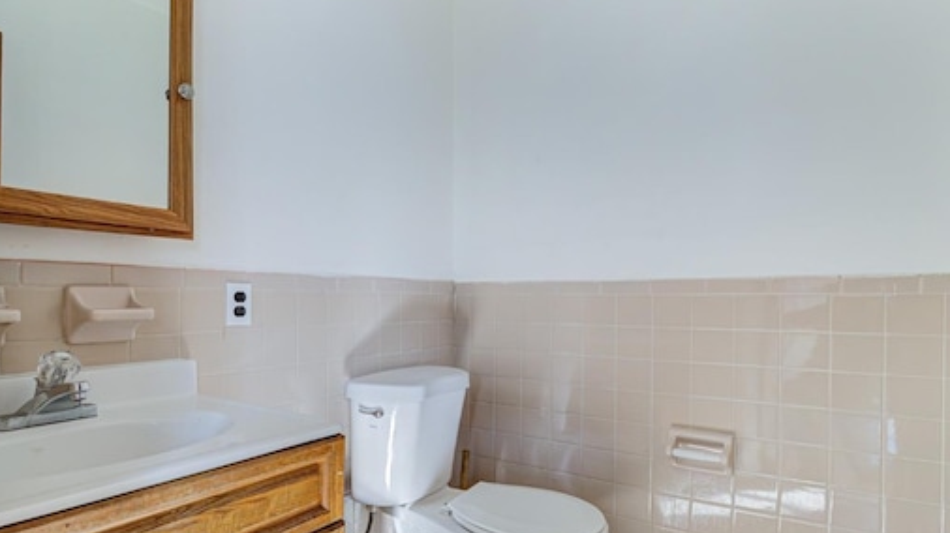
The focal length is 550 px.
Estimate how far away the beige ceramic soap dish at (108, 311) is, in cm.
112.7
